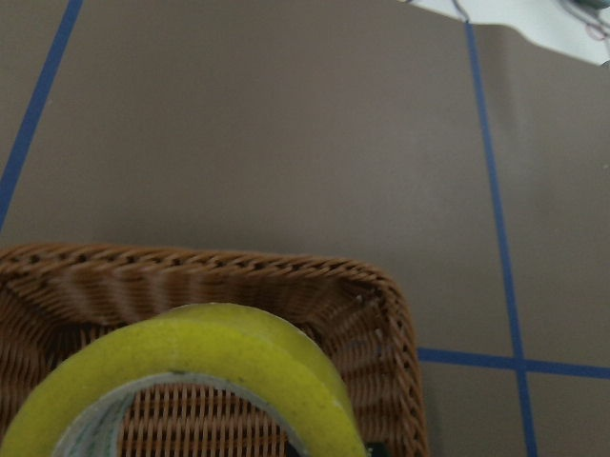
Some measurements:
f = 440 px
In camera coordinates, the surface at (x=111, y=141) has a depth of 0.36 m.
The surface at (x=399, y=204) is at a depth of 0.42 m.
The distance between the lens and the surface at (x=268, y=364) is 0.10 m.
